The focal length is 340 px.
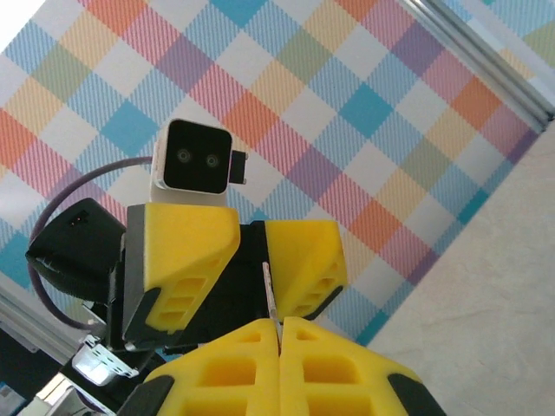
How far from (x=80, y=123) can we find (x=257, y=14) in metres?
0.426

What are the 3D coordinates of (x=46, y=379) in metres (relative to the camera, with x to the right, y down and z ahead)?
(-0.512, 0.384, 0.761)

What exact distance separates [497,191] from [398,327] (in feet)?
1.081

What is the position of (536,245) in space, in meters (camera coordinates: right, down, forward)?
(0.384, 0.053, 0.493)

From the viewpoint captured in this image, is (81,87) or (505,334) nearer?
(505,334)

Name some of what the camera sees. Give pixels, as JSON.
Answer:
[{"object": "key", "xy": [270, 292]}]

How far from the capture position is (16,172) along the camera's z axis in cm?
68.8

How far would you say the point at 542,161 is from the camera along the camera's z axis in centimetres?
61.3

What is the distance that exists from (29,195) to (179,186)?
66.0cm

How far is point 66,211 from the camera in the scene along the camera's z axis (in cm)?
23.0

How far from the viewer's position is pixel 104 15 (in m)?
0.681

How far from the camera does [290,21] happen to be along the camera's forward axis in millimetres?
704

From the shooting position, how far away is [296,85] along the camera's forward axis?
0.711 meters

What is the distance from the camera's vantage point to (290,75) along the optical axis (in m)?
0.710

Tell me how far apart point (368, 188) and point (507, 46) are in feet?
1.279

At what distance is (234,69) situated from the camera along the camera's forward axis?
70.2 cm

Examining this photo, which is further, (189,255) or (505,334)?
(505,334)
